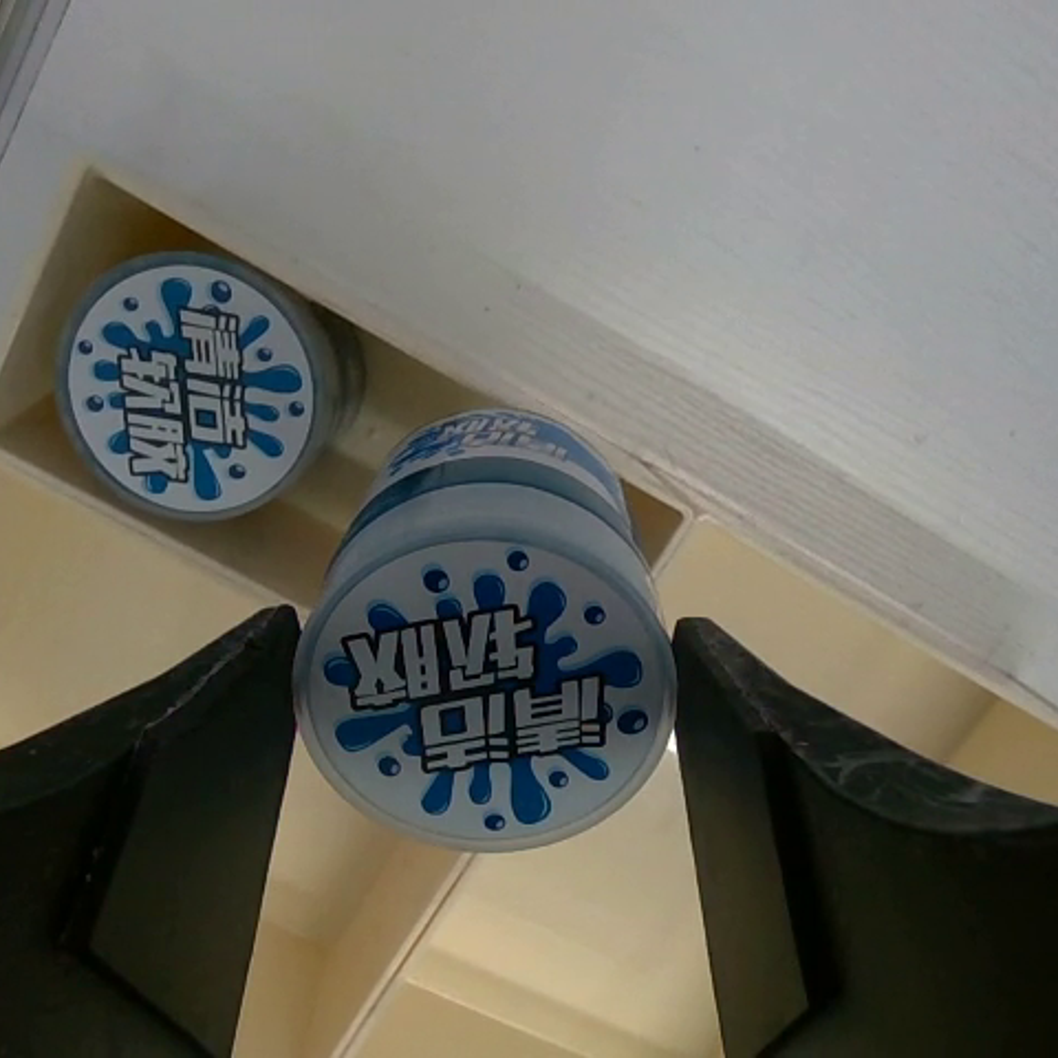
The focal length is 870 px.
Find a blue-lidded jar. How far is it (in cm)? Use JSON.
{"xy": [483, 660], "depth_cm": 13.9}
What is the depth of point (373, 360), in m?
0.274
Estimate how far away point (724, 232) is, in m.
0.270
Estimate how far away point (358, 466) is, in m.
0.283
